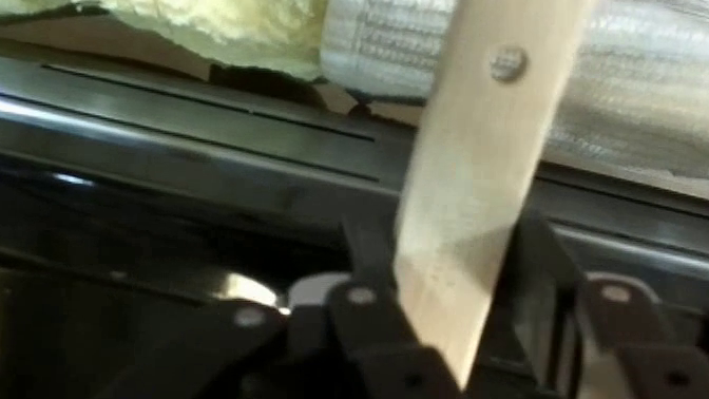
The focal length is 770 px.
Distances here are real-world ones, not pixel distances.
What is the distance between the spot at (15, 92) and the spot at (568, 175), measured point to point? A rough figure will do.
200 mm
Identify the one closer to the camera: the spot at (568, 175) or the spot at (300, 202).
the spot at (300, 202)
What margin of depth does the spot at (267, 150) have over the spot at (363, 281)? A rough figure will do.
109 mm
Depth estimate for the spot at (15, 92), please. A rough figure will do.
236 mm
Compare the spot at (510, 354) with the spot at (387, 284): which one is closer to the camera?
the spot at (387, 284)
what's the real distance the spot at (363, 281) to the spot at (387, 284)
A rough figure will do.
4 mm
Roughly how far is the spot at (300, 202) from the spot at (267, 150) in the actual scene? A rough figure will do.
45 mm
